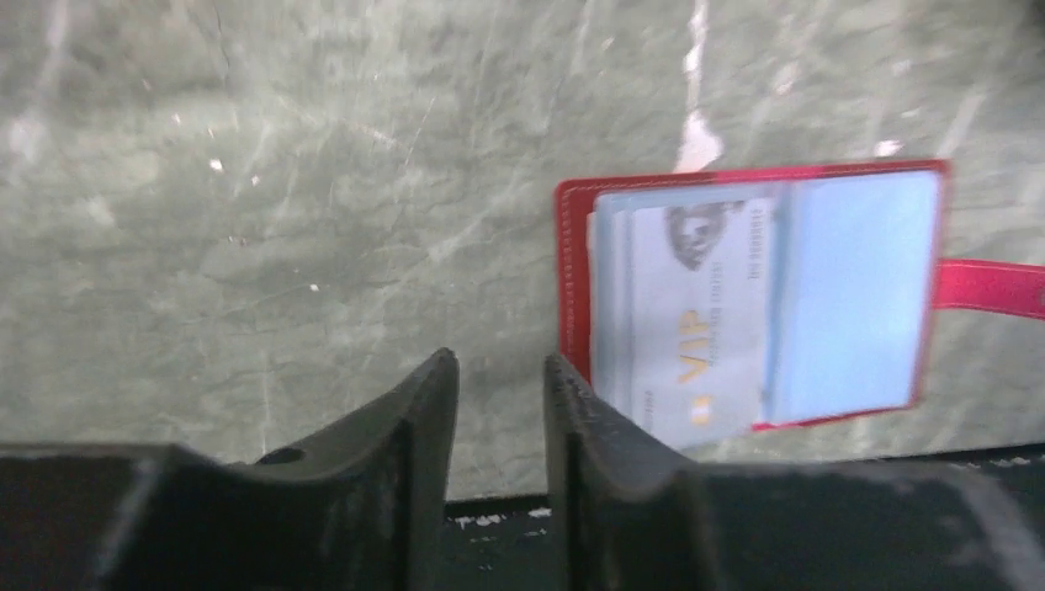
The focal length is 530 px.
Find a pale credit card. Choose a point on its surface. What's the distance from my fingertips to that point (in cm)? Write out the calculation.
Where the fingertips would meet: pixel (499, 361), depth ~ 14.9 cm
Pale credit card: pixel (701, 245), depth ~ 17.8 cm
Forward = object depth - fingertip depth = 17.8 - 14.9 = 2.9 cm
Right of the fingertips ~ 6.7 cm
Down from the fingertips ~ -3.5 cm
Distance = sqrt(forward**2 + right**2 + down**2) = sqrt(2.9**2 + 6.7**2 + (-3.5)**2) = 8.1 cm
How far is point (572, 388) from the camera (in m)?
0.11
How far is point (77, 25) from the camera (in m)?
0.14
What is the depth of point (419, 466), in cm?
8.8
